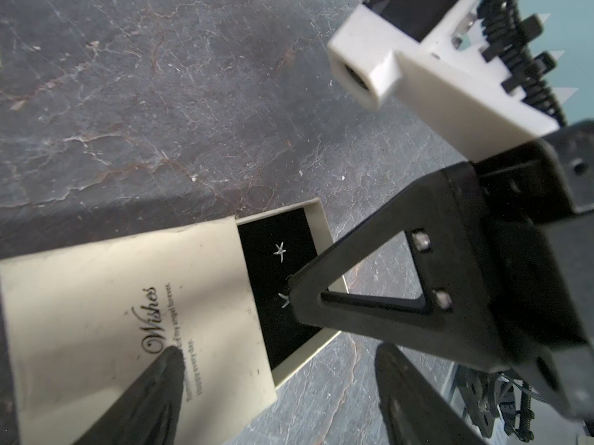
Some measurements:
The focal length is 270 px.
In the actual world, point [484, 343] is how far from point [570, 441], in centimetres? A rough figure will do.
about 66 centimetres
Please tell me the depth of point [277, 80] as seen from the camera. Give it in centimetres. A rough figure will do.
about 22 centimetres
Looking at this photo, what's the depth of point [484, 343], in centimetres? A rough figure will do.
about 11 centimetres
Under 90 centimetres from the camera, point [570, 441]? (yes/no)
yes
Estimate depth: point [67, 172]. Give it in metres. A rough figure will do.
about 0.11 metres
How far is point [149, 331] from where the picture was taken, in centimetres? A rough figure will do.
about 9 centimetres
